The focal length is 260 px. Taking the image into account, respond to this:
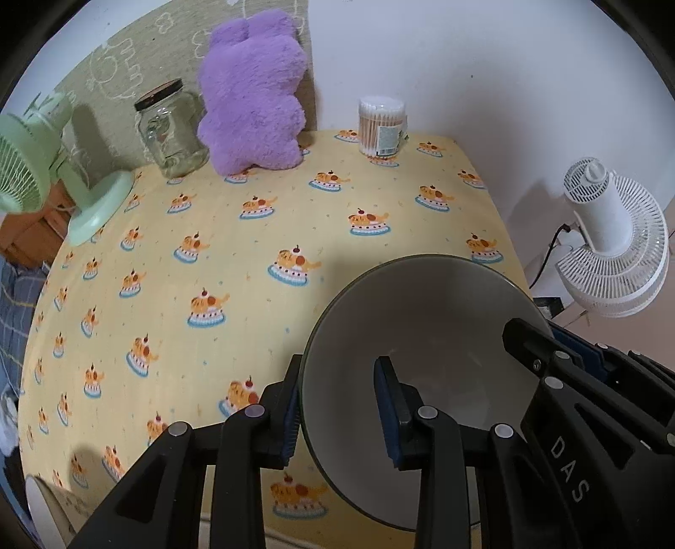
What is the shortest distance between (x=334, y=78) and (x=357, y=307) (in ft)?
1.10

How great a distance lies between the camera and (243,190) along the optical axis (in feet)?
0.88

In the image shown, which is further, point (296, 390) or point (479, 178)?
point (479, 178)

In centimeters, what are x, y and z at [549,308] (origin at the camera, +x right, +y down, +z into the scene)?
(100.9, 6.8, 94.7)

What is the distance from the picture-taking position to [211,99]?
0.20 m

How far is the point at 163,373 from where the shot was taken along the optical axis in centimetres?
17.2

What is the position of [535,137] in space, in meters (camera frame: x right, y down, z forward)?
(0.351, -0.281, 0.299)

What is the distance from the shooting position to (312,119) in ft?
1.05

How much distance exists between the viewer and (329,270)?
21.2cm

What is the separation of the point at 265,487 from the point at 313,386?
10.9 cm

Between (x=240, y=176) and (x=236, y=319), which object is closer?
(x=236, y=319)

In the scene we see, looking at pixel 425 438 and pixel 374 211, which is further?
pixel 374 211

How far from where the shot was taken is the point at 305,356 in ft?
0.32

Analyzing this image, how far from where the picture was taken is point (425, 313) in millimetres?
134

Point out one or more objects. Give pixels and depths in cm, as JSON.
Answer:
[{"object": "yellow-clothed desk", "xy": [253, 254], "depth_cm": 22.3}]

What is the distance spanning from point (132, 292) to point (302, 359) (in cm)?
23.4

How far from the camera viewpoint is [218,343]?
0.18 m

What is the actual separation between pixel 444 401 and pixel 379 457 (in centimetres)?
5.7
